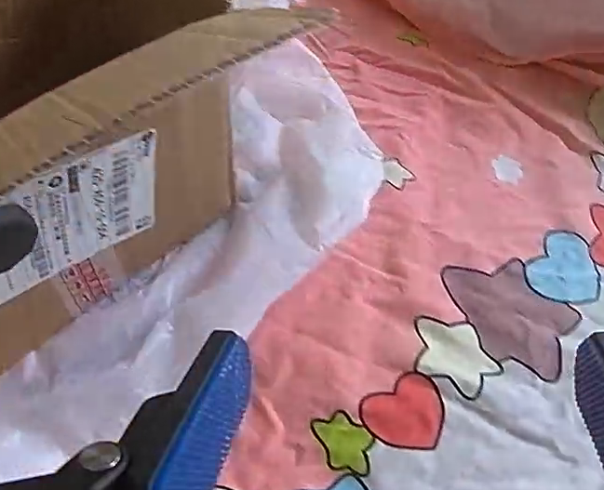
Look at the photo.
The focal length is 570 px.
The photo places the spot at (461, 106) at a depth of forty-five centimetres.
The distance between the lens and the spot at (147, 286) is thirty-three centimetres.
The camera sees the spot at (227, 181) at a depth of thirty-six centimetres.
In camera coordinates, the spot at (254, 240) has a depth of thirty-three centimetres.
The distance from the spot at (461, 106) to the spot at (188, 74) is thirty-three centimetres.
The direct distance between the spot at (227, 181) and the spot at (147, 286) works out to eight centimetres.
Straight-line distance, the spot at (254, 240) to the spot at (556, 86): thirty-three centimetres.
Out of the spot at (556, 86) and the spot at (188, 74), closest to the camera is the spot at (188, 74).
